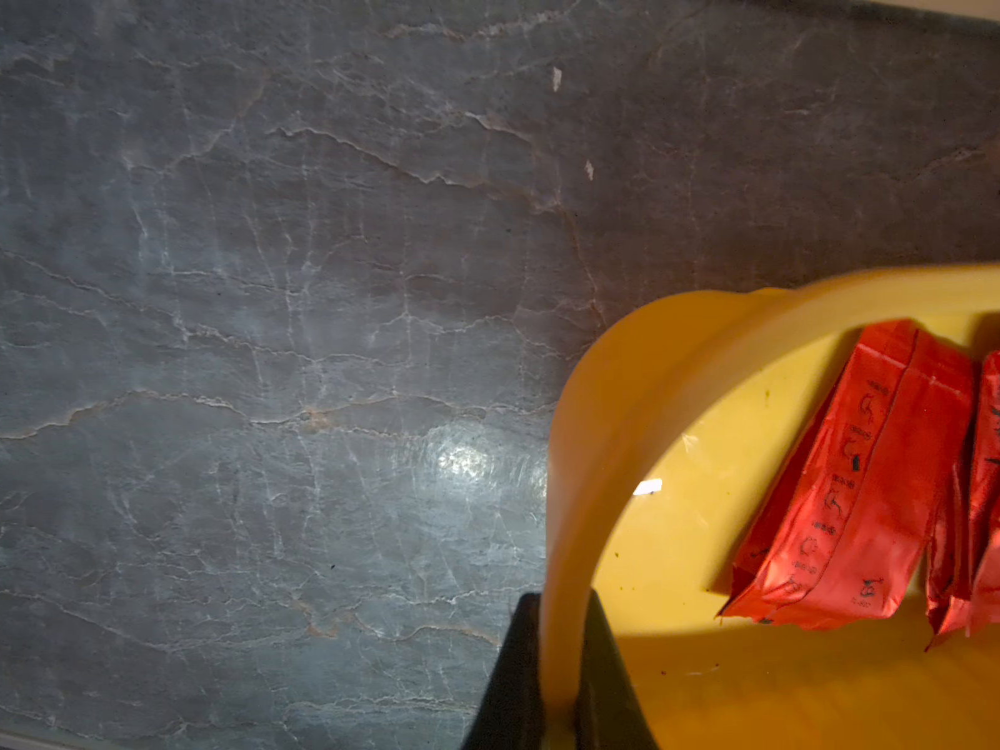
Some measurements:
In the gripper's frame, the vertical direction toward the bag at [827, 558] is down.
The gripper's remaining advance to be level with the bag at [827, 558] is 1.2 inches.
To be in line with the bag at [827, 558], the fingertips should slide 3.3 inches to the right.
